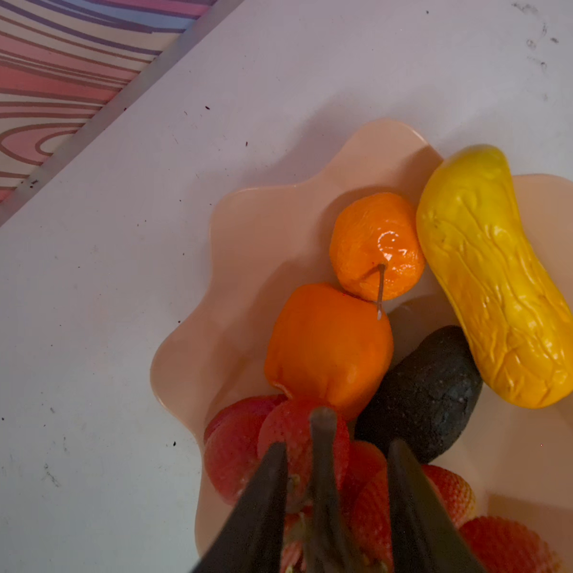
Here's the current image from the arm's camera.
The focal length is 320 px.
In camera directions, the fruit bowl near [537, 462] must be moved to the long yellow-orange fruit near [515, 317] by 3.0cm to the left, 7.7cm up and 3.2cm back.
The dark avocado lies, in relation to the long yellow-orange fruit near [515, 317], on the left side of it in the image.
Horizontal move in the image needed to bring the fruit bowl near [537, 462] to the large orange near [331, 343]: left.
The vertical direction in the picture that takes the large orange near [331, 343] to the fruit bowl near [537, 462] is down.
